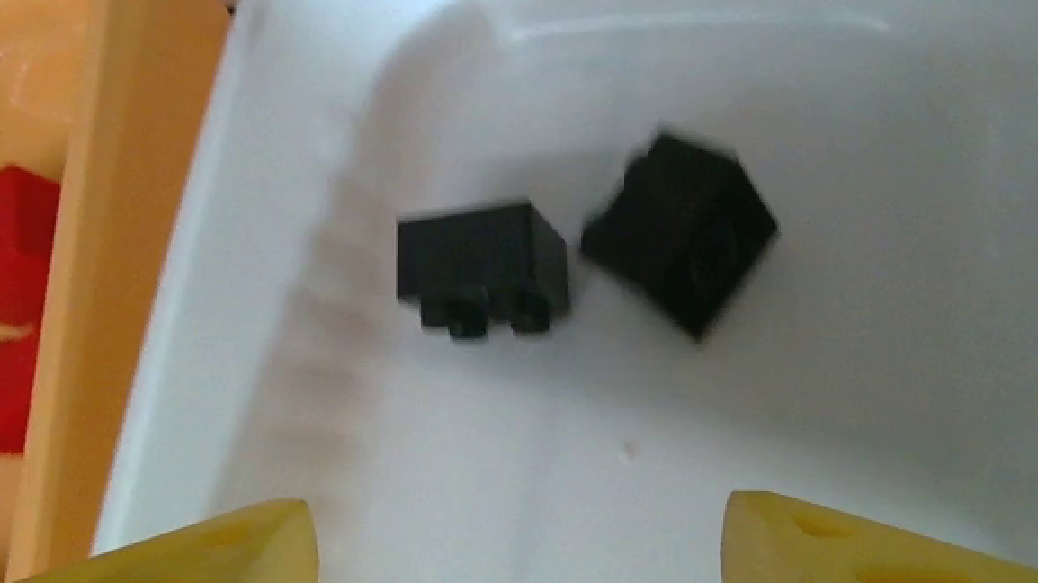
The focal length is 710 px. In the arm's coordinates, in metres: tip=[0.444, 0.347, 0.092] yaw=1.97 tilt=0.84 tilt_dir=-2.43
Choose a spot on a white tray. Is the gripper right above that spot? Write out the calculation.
White tray: pixel (474, 22)
Spot straight below the gripper: (620, 522)
Error right in the picture ≈ -0.024 m
Error up in the picture ≈ 0.121 m
Picture right, in the arm's axes = (cos(yaw), sin(yaw)) = (cos(1.97), sin(1.97)) = (-0.389, 0.921)
Picture up, in the arm's axes = (-sin(yaw), cos(yaw)) = (-0.921, -0.389)
Move = error right · picture right + error up · picture up = -0.024 · (-0.389, 0.921) + 0.121 · (-0.921, -0.389) = (-0.102, -0.069) m
Goal = tip + move = (0.444, 0.347) + (-0.102, -0.069) = (0.342, 0.278) m
Length of the move = √((-0.102)² + (-0.069)²) = 0.123 m
Lined up (within 0.02 m)? 0.123 ≥ 0.02, so no
